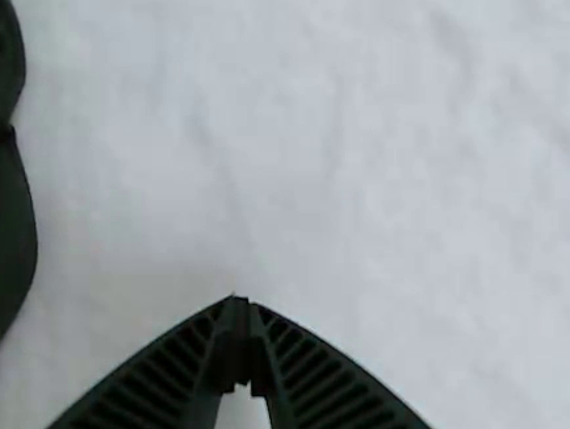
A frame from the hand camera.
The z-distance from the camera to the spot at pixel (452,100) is 13 cm.
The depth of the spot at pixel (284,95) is 13 cm.
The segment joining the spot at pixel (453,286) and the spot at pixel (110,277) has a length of 8 cm.
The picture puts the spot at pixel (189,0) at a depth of 14 cm.
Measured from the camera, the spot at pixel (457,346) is 13 cm away.
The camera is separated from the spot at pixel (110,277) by 14 cm.
